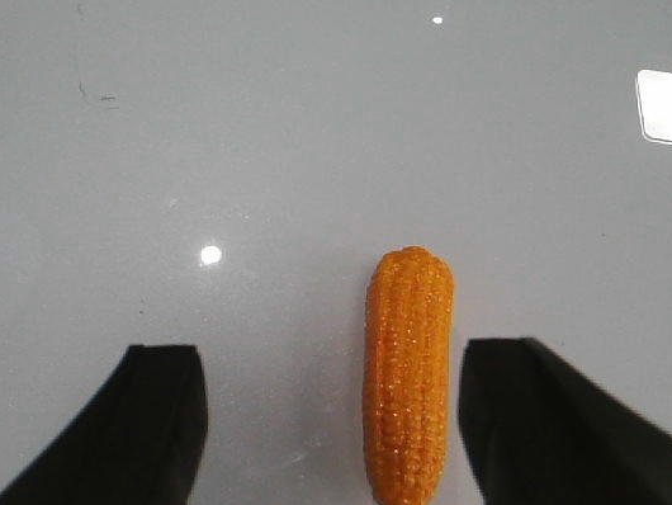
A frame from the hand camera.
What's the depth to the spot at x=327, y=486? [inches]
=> Around 12.3 in
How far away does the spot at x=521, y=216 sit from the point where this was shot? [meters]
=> Around 0.403 m
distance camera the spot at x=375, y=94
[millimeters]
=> Around 455 mm
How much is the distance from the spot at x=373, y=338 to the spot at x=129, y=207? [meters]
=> Around 0.181 m
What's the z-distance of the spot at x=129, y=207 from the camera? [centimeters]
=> Around 39.2 cm
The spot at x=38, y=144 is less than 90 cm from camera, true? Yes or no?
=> Yes
